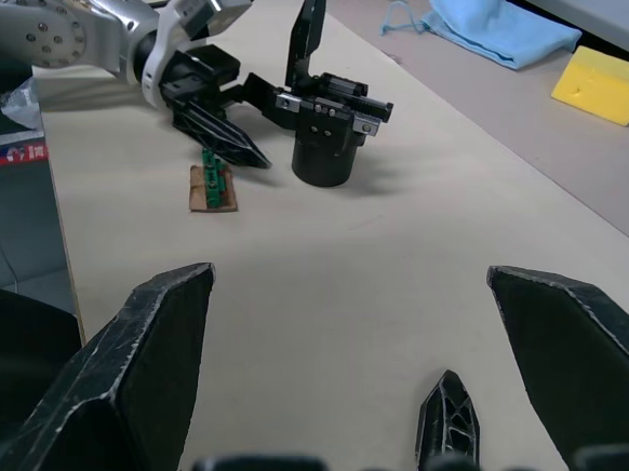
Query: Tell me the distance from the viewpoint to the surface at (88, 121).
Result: Approx. 0.327 m
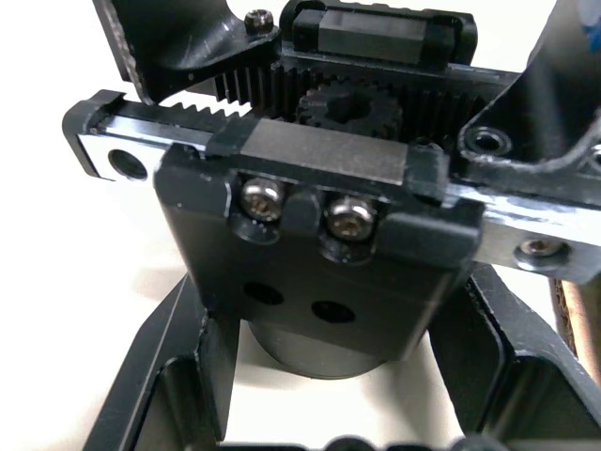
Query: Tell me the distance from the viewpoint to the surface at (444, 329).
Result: Approx. 0.077 m
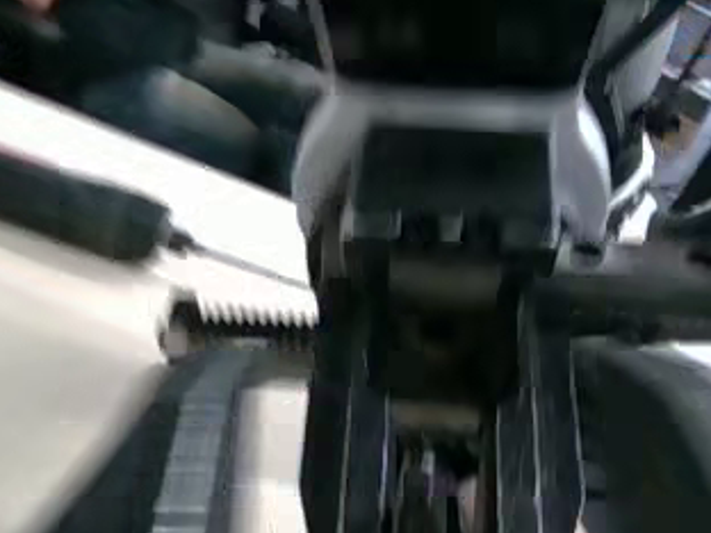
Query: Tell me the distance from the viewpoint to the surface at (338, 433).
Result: Approx. 0.136 m
